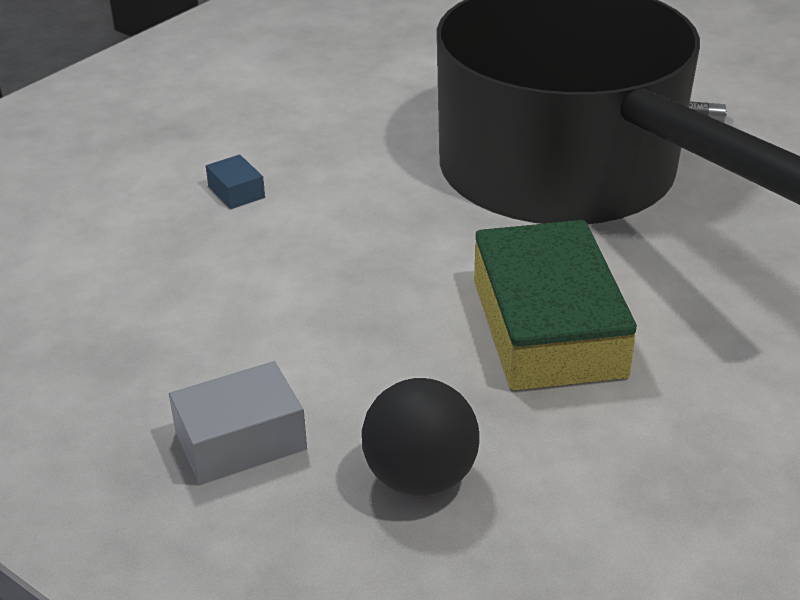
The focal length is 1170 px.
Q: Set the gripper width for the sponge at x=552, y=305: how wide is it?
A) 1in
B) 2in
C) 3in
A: C
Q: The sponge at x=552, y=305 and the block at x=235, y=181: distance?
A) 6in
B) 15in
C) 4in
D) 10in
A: D
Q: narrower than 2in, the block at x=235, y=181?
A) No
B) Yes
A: B
